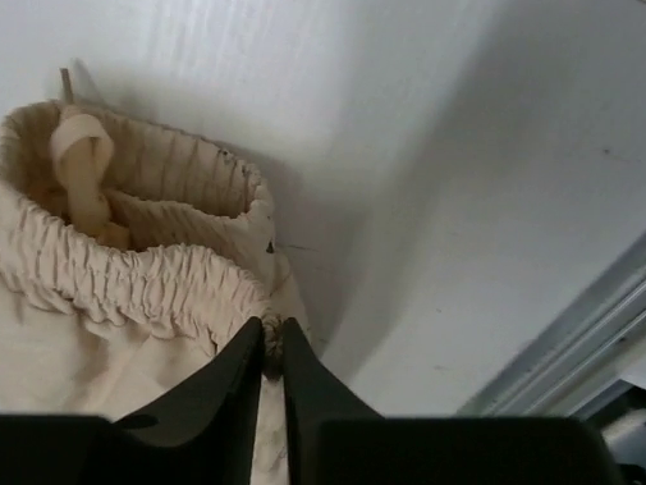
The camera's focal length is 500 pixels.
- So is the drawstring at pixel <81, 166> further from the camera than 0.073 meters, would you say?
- Yes.
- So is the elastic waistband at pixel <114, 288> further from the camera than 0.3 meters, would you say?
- No.
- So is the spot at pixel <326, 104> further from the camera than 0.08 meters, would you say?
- Yes.
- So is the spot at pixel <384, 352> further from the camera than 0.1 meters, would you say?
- Yes.
